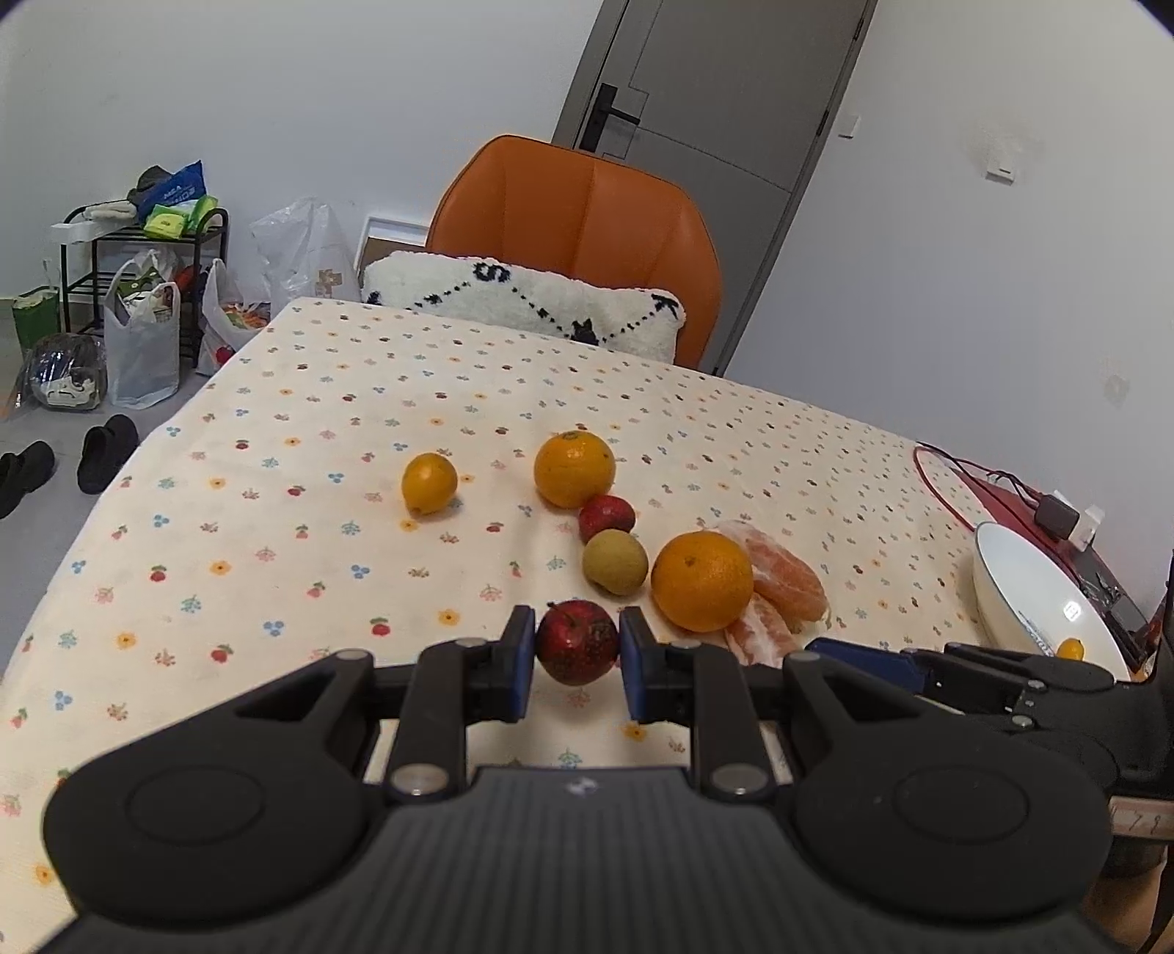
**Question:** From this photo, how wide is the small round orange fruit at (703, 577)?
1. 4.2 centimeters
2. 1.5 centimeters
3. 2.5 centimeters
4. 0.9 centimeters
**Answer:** 1

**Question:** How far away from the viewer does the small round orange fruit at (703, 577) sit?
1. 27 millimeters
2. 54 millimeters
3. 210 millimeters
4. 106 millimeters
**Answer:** 3

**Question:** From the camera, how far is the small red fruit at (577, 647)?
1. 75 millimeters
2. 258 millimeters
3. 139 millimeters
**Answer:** 3

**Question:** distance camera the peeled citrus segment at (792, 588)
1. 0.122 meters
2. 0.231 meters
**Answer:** 2

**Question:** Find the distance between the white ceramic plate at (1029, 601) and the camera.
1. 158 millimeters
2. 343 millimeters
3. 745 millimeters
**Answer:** 2

